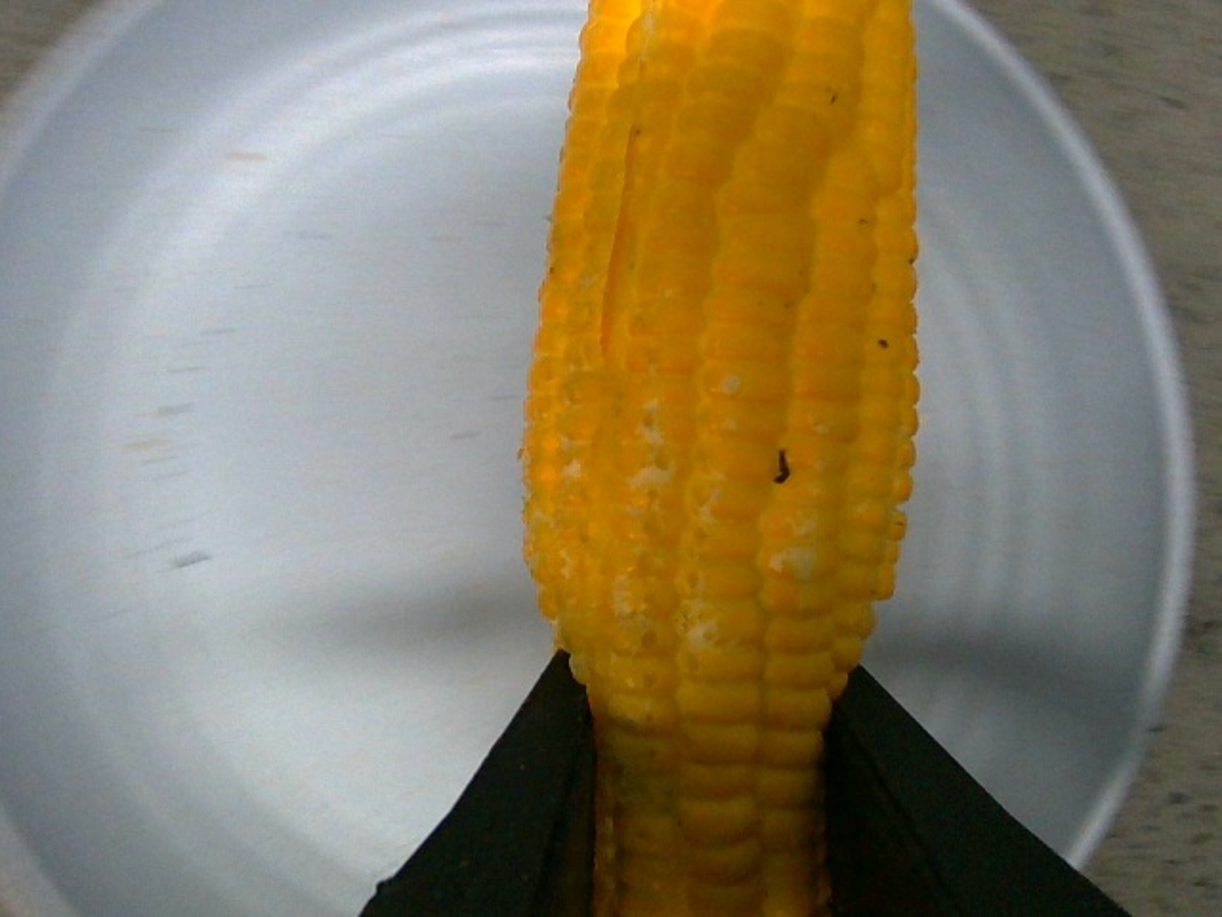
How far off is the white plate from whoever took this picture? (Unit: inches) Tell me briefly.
Depth: 5.9 inches.
